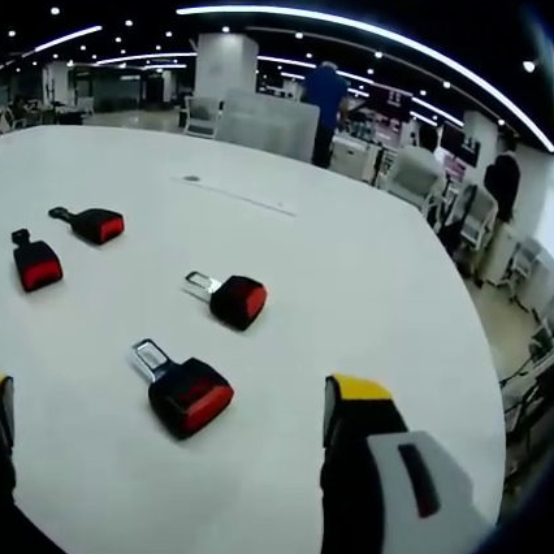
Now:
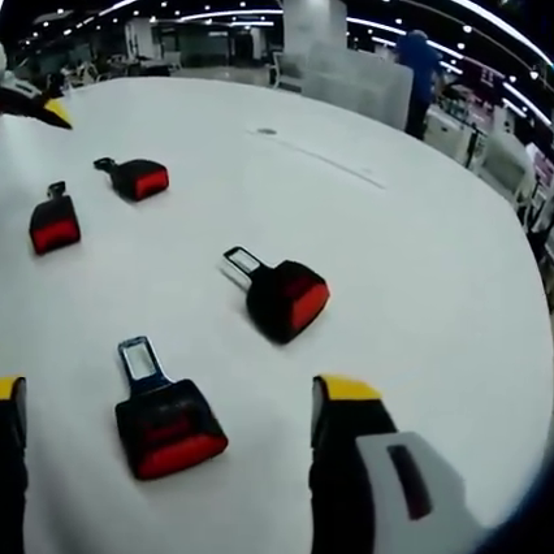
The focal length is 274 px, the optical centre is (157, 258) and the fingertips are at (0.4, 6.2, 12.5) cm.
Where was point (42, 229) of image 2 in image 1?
[28, 270]
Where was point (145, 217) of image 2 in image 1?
[110, 257]
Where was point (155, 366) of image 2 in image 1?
[164, 355]
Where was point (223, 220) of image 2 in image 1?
[172, 255]
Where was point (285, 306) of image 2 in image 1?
[240, 305]
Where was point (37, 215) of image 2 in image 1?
[18, 258]
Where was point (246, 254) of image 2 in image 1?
[200, 275]
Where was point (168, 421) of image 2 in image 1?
[193, 384]
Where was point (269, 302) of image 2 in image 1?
[227, 304]
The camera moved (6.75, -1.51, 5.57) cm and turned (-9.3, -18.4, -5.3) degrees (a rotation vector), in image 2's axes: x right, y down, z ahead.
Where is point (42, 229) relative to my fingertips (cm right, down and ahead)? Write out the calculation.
In image 1: (28, 270)
Lens distortion: small
With the camera's turn undone = (28, 270) rotated by (9.3, 18.4, 5.3) degrees = (125, 219)
Parallax in x = 125 - 42 = 83 px
Pixels from centre = 125 - 157 = -32 px
Depth = (focal length * move right - pixels from centre * move ahead) / parallax = (274 * 6.75 - (-32) * 5.57) / 83 = (1849.5 - (-178.24)) / 83 = 2027.74 / 83 = 24.4 cm
Right of the camera: about -11.1 cm
Down from the camera: about -2.7 cm
Offset = (right, down, depth) - fingertips = (-11.1, -2.7, 24.4) - (0.4, 6.2, 12.5) = (-11.5, -8.9, 11.9) cm
Would the fingertips close on that exact spot? no
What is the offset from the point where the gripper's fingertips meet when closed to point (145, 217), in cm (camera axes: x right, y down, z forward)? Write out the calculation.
In image 1: (110, 257)
Lens distortion: small
With the camera's turn undone = (110, 257) rotated by (9.3, 18.4, 5.3) degrees = (201, 212)
Parallax in x = 201 - 145 = 56 px
Pixels from centre = 201 - 157 = 44 px
Depth = (focal length * move right - pixels from centre * move ahead) / parallax = (274 * 6.75 - 44 * 5.57) / 56 = (1849.5 - 245.08) / 56 = 1604.42 / 56 = 28.7 cm
Right of the camera = (x - centre x) * depth / focal length = (145 - 157) * 28.7 / 274 = -1.3 cm
Down from the camera = (y - centre y) * depth / focal length = (217 - 258) * 28.7 / 274 = -4.3 cm
Offset = (right, down, depth) - fingertips = (-1.3, -4.3, 28.7) - (0.4, 6.2, 12.5) = (-1.7, -10.5, 16.2) cm
Would the fingertips close on that exact spot? no
